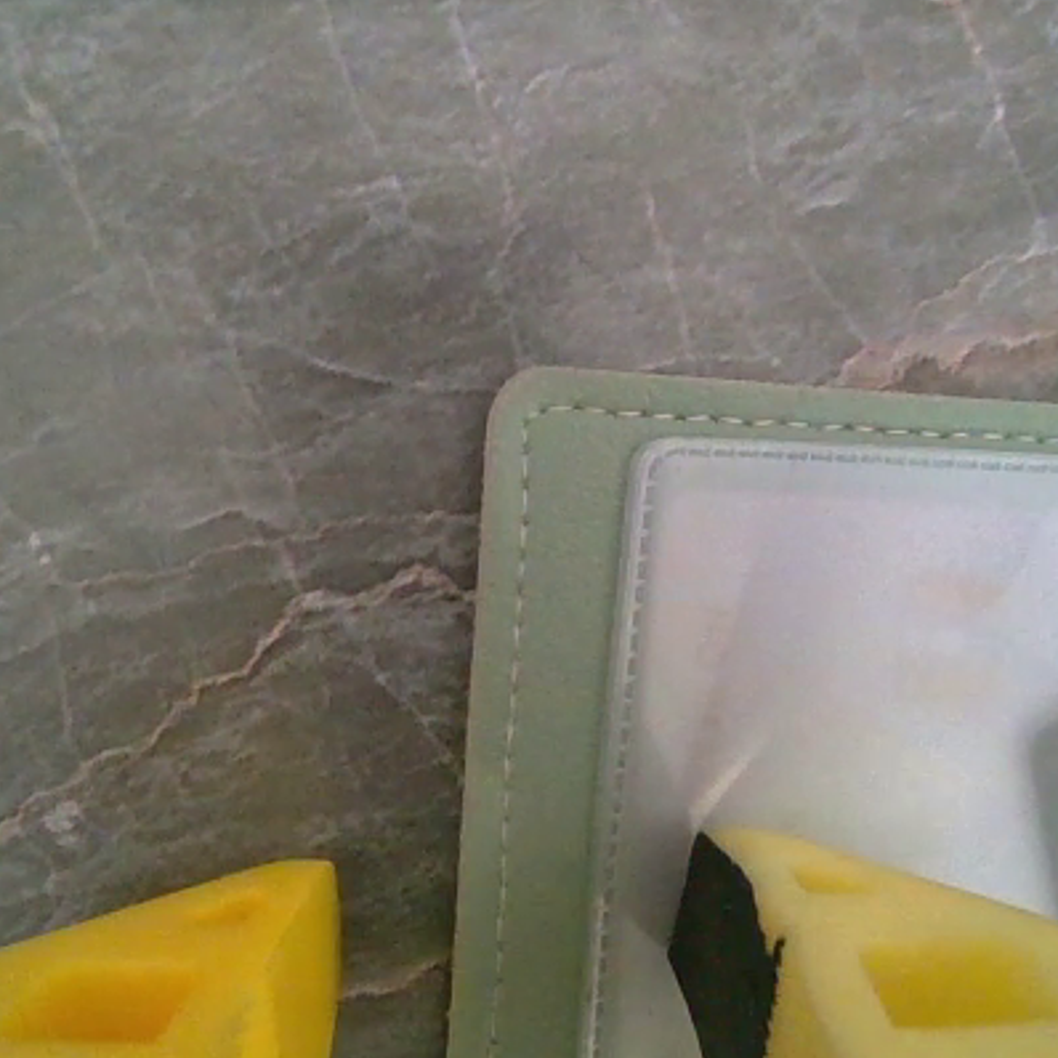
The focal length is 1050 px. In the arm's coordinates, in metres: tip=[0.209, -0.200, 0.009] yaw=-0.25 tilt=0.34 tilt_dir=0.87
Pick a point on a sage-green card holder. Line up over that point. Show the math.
Sage-green card holder: at (540, 657)
Spot straight below the gripper: (514, 869)
Error right in the picture ≈ 0.003 m
Error up in the picture ≈ 0.020 m
Picture right, in the arm's axes = (cos(yaw), sin(yaw)) = (cos(-0.25), sin(-0.25)) = (0.969, -0.247)
Picture up, in the arm's axes = (-sin(yaw), cos(yaw)) = (0.247, 0.969)
Move = error right · picture right + error up · picture up = 0.003 · (0.969, -0.247) + 0.020 · (0.247, 0.969) = (0.008, 0.019) m
Target = tip + move = (0.209, -0.200) + (0.008, 0.019) = (0.217, -0.181) m
Length of the move = √(0.008² + 0.019²) = 0.021 m
Lined up to begin with (within 0.02 m)? 0.021 ≥ 0.02, so no
